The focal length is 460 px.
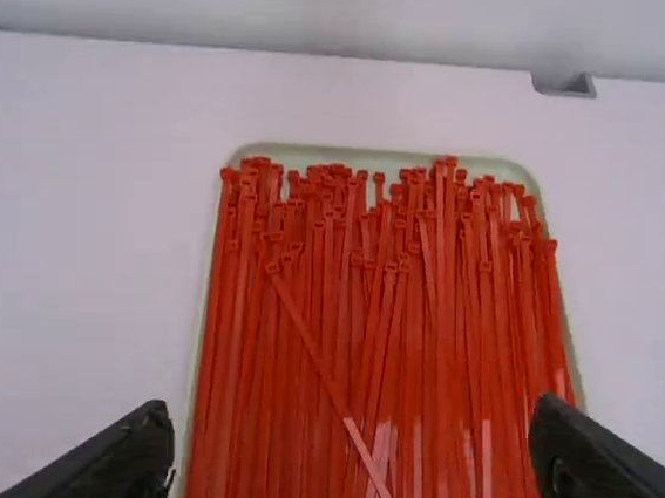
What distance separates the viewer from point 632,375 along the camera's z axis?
0.321 m

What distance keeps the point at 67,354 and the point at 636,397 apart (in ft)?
1.280

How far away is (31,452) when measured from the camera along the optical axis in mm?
273

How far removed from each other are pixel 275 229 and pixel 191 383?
0.122 m

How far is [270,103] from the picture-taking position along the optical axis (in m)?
0.421

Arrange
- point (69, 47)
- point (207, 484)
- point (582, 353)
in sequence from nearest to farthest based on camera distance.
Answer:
point (207, 484)
point (582, 353)
point (69, 47)

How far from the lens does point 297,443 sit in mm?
279

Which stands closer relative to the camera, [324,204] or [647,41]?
[324,204]

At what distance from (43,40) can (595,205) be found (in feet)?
1.725

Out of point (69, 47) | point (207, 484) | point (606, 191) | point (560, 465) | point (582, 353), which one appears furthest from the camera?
point (69, 47)

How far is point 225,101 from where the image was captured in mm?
419

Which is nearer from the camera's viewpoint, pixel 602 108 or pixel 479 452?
pixel 479 452

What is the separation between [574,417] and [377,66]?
1.425 feet

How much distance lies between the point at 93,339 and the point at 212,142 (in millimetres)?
183

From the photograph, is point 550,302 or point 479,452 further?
point 550,302

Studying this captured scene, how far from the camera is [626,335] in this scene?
0.335m

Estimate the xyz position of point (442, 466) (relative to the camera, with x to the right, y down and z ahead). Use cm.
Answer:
(6.8, 13.5, 27.7)

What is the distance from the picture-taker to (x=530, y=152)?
416mm

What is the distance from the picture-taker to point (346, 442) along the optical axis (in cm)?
28.2

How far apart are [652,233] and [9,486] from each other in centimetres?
49.7

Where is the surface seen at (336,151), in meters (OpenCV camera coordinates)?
(0.003, -0.082, 0.389)

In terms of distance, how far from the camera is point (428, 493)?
0.271 m

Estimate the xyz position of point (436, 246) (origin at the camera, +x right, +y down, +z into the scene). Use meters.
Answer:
(0.080, -0.002, 0.347)
